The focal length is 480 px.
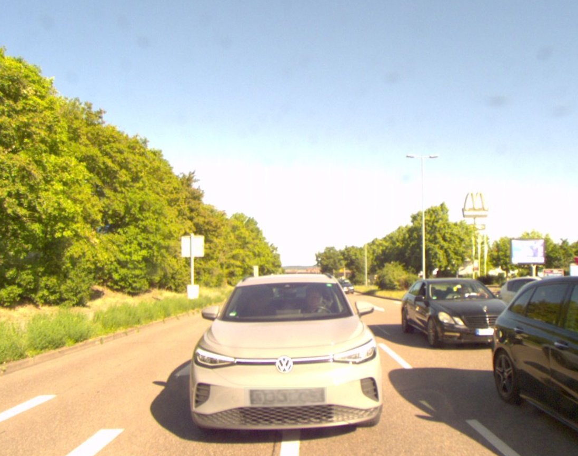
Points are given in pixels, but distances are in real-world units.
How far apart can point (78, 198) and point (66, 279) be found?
3507 mm

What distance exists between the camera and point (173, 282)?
1550 inches

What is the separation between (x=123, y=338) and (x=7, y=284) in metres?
5.99

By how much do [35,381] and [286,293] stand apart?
5640 millimetres

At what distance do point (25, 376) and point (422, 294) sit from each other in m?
8.83

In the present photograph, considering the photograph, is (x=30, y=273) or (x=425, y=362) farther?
(x=30, y=273)

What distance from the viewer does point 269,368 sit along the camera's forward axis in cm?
409

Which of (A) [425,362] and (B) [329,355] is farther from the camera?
(A) [425,362]

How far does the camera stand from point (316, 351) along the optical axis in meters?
4.39

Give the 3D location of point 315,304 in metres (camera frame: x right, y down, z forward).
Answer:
(0.32, 0.91, 5.59)

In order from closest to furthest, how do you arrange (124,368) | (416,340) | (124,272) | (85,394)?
(85,394)
(124,368)
(416,340)
(124,272)

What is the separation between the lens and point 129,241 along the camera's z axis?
28.5 metres

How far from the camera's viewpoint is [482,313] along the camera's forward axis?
9536mm

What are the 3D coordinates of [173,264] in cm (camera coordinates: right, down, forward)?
(-900, 305, 3797)

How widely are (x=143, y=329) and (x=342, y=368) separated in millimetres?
13150

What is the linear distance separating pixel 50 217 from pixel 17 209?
4.04 feet

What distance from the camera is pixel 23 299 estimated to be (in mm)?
19848

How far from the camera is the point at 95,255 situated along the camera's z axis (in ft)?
70.5

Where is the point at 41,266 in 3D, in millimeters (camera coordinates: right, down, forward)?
(-9972, 1633, 19655)

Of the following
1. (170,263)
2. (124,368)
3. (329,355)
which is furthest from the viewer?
(170,263)

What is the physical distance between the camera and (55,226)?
17475 millimetres

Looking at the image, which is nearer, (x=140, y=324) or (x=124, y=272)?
(x=140, y=324)

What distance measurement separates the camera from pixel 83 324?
40.0 ft
